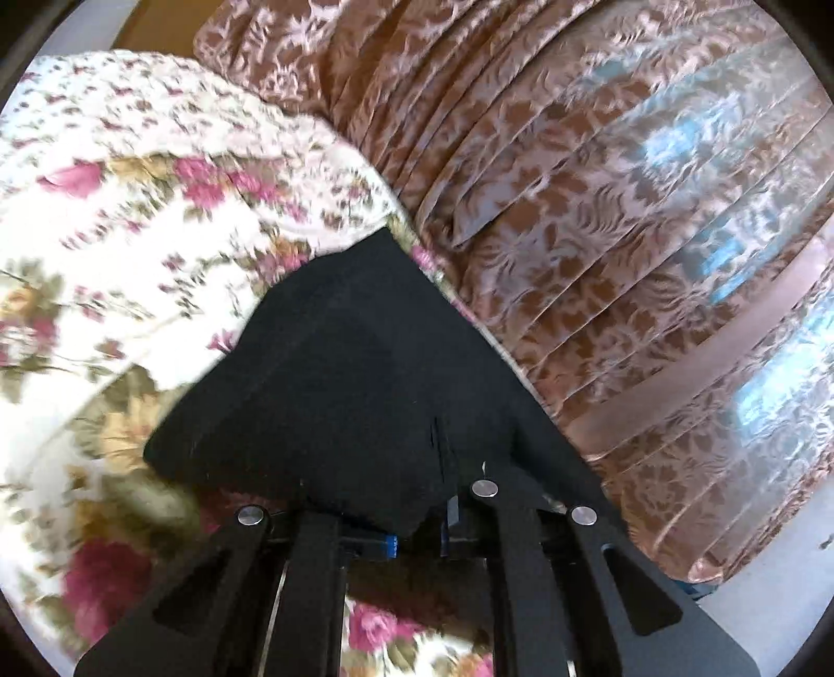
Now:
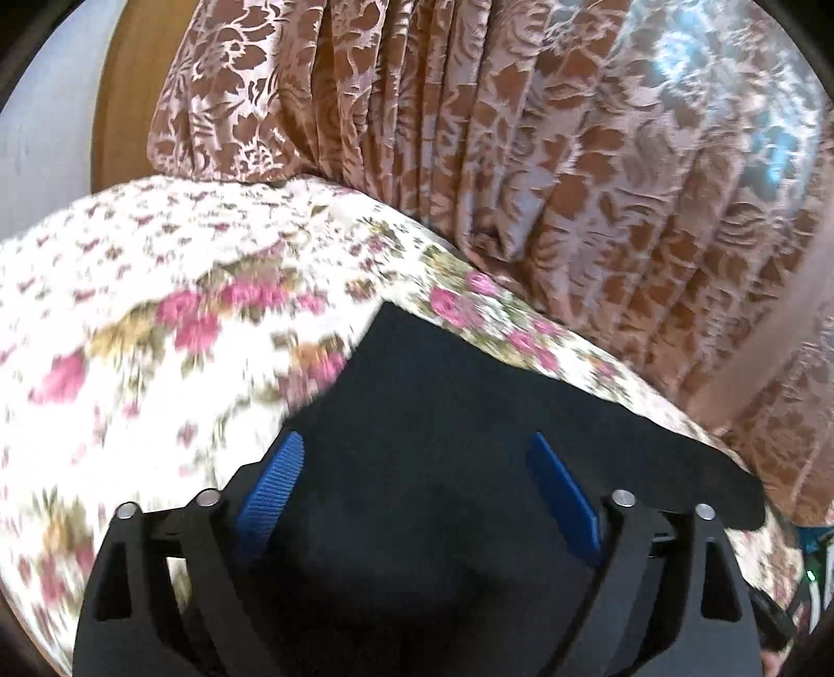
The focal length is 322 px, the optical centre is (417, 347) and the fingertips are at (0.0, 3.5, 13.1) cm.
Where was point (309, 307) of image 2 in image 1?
[293, 214]
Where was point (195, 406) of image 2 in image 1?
[187, 245]
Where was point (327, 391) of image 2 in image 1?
[293, 276]
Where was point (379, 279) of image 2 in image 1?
[348, 219]
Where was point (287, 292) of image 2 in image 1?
[279, 196]
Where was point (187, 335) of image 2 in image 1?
[196, 191]
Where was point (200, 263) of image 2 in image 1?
[215, 145]
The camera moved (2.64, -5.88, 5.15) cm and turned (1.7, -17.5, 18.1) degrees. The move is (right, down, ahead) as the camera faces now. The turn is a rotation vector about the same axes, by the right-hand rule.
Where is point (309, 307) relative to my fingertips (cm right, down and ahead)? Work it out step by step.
In image 1: (293, 214)
Lens distortion: too large to triangulate
Estimated depth ≈ 27.1 cm
Right of the camera ≈ -9.5 cm
Down from the camera ≈ -3.5 cm
From the fingertips = (right, down, depth) - fingertips = (-9.5, -3.5, 27.1) - (0.0, 3.5, 13.1) = (-9.5, -7.0, 14.0) cm
Between the fingers? no
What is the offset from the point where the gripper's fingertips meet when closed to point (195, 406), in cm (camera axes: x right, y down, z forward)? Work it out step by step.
In image 1: (187, 245)
Lens distortion: too large to triangulate
Estimated depth ≈ 16.5 cm
Right of the camera ≈ -14.0 cm
Down from the camera ≈ 3.7 cm
From the fingertips = (right, down, depth) - fingertips = (-14.0, 3.7, 16.5) - (0.0, 3.5, 13.1) = (-14.0, 0.2, 3.4) cm
Between the fingers? no
